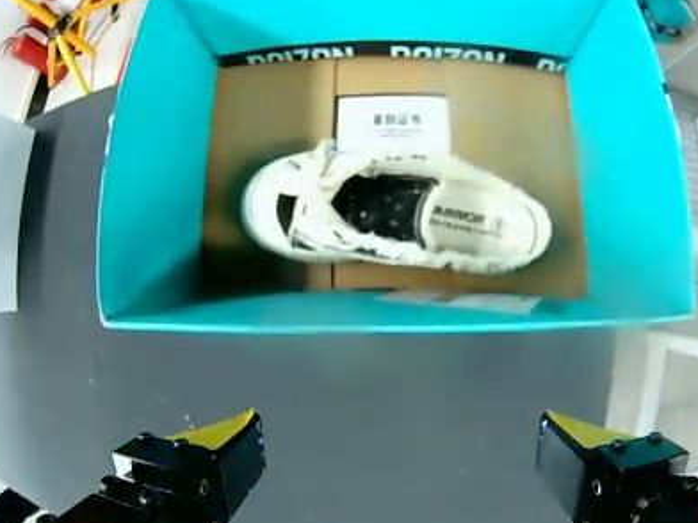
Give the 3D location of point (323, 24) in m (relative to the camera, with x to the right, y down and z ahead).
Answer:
(-0.033, -0.227, 0.310)

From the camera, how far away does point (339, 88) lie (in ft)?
1.192

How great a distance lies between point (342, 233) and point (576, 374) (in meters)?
0.272

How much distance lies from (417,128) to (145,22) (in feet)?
0.910

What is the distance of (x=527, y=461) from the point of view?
319mm

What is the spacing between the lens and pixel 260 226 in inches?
12.21

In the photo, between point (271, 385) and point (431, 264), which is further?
point (271, 385)

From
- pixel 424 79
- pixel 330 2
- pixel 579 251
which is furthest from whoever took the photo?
pixel 424 79

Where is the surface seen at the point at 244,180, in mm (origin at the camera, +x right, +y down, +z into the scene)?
(-107, -82, 368)

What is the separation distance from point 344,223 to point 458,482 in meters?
0.284

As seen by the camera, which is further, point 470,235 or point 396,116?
point 396,116

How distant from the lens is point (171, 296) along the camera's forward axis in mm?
310

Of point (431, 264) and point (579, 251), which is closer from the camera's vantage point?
point (431, 264)

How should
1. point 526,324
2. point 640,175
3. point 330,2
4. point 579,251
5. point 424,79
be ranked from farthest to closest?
point 424,79 > point 579,251 > point 330,2 > point 640,175 > point 526,324

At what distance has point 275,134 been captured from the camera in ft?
1.208

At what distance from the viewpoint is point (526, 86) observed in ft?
1.095

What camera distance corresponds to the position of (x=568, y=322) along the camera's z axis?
0.584ft

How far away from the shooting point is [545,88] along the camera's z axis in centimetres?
33.1

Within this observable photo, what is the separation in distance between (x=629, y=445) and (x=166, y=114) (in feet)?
1.218

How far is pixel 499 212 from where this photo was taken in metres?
0.300

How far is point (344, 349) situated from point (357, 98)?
24.9 centimetres

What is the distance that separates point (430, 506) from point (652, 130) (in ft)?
1.341

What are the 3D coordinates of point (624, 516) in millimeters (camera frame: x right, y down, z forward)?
(58, 56, 51)
